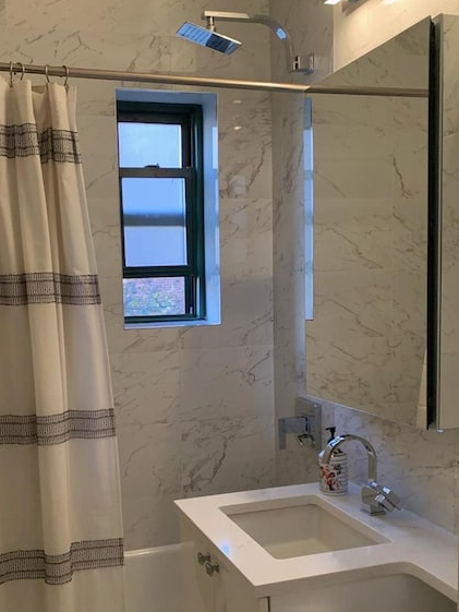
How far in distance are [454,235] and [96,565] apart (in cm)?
133

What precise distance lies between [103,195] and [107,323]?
48 cm

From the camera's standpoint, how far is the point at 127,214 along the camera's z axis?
115 inches

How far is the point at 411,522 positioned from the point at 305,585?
1.60ft

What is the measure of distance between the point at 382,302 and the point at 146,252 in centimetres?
123

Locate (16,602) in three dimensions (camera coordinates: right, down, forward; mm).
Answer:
(-607, 846, 1930)

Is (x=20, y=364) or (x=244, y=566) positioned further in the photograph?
(x=20, y=364)

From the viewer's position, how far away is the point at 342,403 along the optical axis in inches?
88.0

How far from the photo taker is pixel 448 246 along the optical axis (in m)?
1.78

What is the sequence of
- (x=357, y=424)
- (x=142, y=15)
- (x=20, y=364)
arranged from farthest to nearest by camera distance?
(x=142, y=15), (x=357, y=424), (x=20, y=364)

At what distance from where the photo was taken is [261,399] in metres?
2.92

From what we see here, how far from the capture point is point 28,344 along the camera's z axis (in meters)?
1.94

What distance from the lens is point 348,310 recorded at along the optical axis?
7.23ft

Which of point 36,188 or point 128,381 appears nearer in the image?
point 36,188

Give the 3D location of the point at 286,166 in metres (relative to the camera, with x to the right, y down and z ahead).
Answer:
(0.21, -0.53, 2.75)

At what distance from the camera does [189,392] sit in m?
2.80

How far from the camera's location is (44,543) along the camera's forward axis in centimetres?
192

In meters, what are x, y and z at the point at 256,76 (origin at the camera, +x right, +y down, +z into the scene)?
(0.10, -0.90, 2.89)

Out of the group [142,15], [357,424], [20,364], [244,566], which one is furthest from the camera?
[142,15]

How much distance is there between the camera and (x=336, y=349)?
2.28m

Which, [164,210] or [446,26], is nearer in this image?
[446,26]

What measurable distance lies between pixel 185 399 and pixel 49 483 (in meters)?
0.97

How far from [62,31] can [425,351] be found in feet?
5.78
